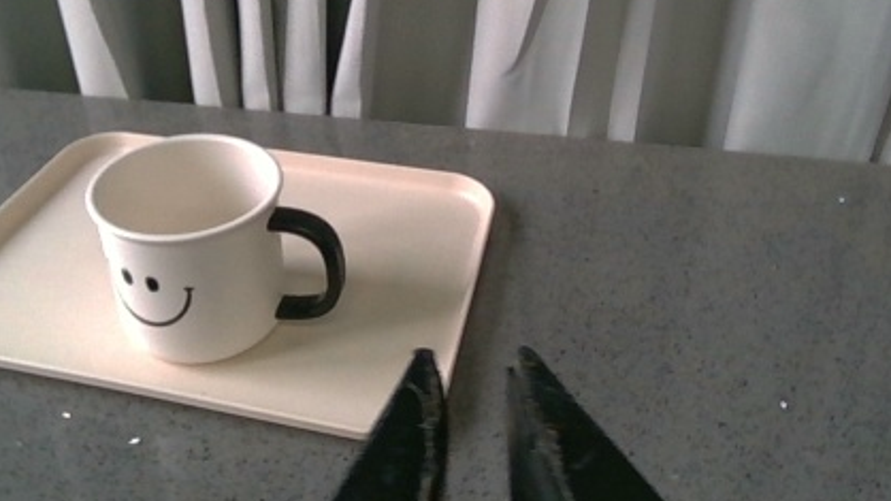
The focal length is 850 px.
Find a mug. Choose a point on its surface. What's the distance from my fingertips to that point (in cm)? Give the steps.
Where the fingertips would meet: at (472, 373), depth ≈ 10.0 cm
Mug: at (184, 209), depth ≈ 46.8 cm
Ahead = object depth − fingertip depth = 46.8 − 10.0 = 36.8 cm
Right of the fingertips ≈ -13.0 cm
Down from the fingertips ≈ -0.7 cm
Straight-line distance = √(ahead² + right² + down²) = √(36.8² + (-13.0)² + (-0.7)²) = 39.0 cm
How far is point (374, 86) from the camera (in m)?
0.653
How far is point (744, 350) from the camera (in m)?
0.444
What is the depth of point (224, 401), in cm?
39.9
